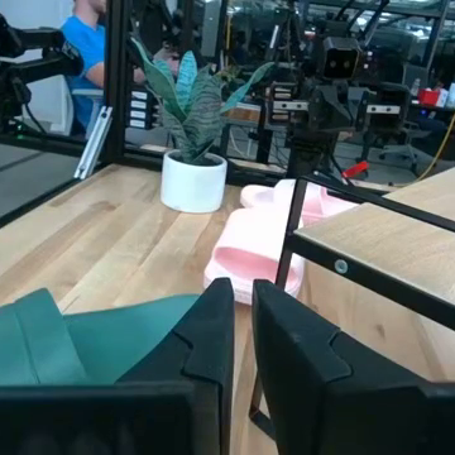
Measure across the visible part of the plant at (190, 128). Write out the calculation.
Actual span ≈ 13.5 cm
Endpoints: (185, 161), (200, 69)
Span in pixels = √((200 − 185)² + (161 − 69)²) = 93 px
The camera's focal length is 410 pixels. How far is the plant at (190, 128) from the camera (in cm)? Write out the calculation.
Depth = focal length × actual span / span in pixels = 410 × 13.5 / 93 = 59.5 cm
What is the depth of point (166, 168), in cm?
63.2
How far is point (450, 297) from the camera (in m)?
0.187
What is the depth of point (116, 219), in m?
0.573
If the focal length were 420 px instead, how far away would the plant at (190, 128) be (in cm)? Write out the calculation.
Depth = focal length × actual span / span in pixels = 420 × 13.5 / 93 = 61.0 cm
